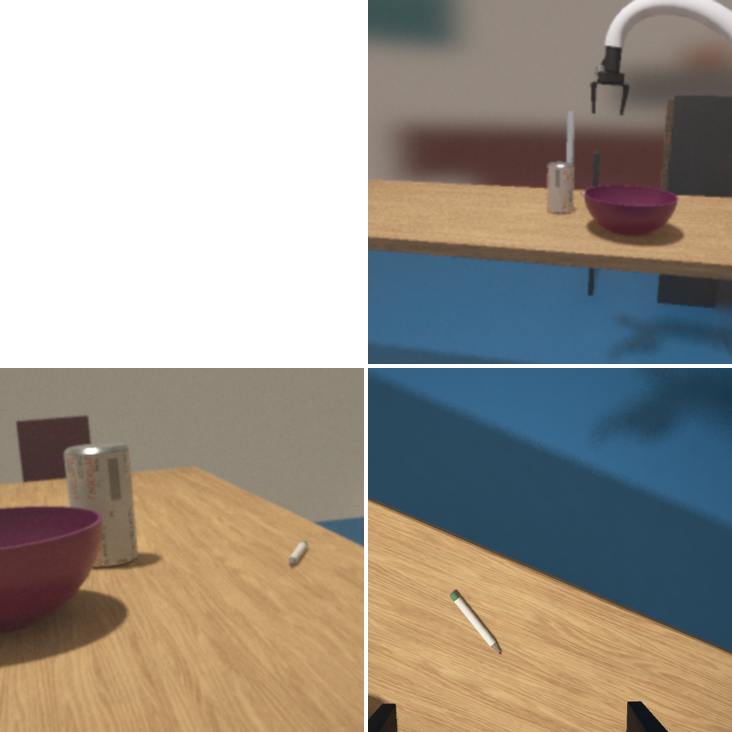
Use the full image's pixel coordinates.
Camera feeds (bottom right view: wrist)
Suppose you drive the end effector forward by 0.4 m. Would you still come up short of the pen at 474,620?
No
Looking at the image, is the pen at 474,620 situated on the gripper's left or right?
Left
